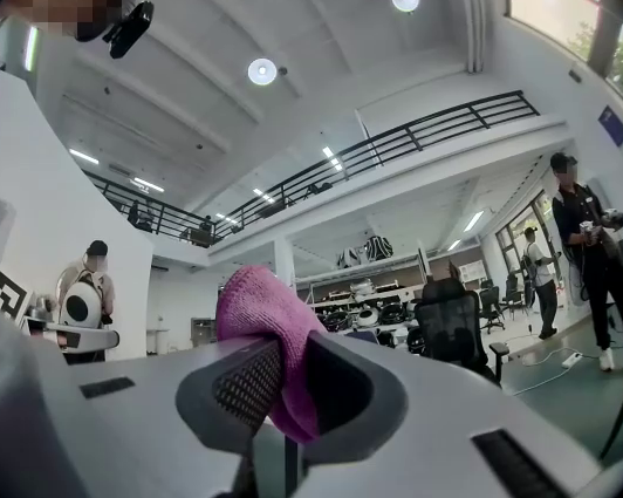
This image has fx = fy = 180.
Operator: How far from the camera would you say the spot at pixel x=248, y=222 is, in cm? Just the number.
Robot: 417.1
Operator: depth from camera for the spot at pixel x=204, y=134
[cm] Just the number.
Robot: 422.6
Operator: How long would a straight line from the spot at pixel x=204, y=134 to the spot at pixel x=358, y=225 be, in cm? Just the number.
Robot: 519.2
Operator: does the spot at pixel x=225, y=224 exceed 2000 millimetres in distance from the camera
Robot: yes
